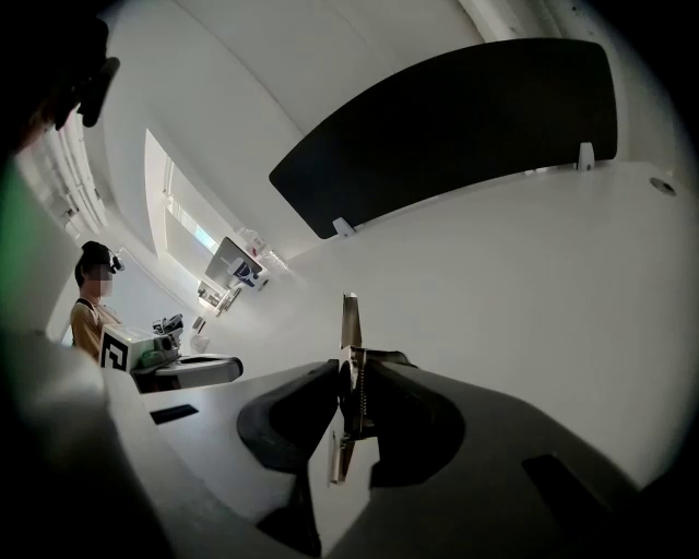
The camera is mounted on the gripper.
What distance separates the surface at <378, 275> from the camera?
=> About 290 mm
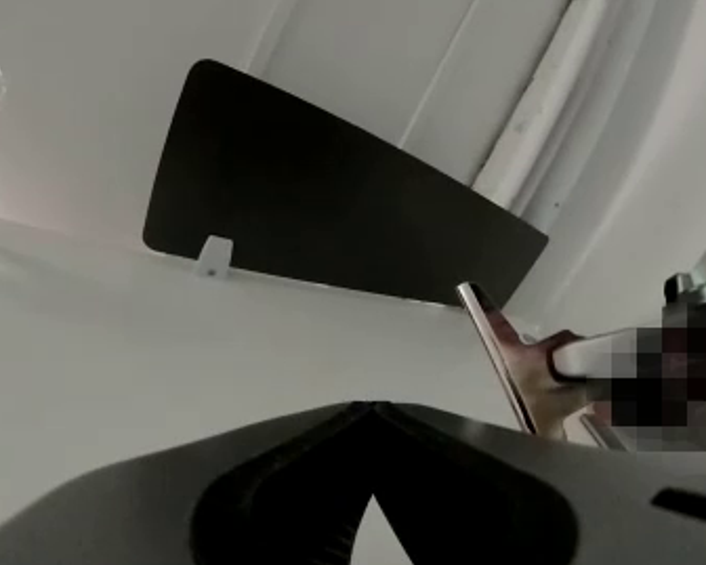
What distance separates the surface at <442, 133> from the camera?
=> About 713 mm
